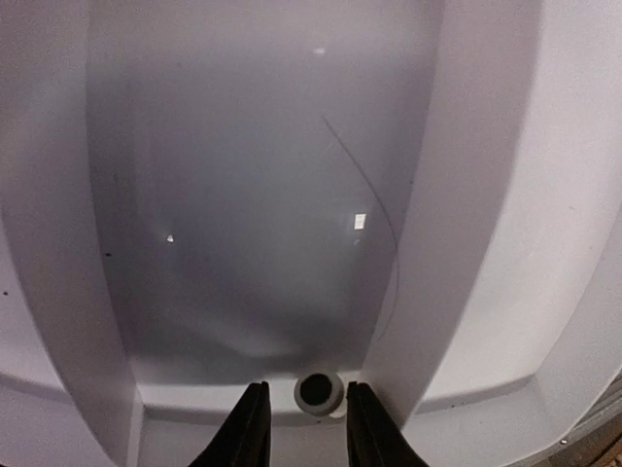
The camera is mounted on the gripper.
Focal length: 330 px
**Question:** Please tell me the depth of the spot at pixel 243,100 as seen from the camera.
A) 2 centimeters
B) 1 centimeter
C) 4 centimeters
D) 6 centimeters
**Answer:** D)

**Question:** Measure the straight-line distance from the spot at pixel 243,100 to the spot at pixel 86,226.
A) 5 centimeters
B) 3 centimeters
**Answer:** A)

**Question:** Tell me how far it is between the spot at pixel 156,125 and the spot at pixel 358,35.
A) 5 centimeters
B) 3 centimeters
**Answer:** A)

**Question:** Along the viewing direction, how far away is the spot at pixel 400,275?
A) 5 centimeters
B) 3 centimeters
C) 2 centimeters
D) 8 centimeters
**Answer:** D)

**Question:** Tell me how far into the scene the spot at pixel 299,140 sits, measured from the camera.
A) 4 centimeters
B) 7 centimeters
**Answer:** B)

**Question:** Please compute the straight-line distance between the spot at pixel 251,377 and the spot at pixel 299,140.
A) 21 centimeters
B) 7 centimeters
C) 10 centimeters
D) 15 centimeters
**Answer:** B)

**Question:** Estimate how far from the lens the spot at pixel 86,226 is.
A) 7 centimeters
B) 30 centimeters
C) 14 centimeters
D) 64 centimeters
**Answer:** A)

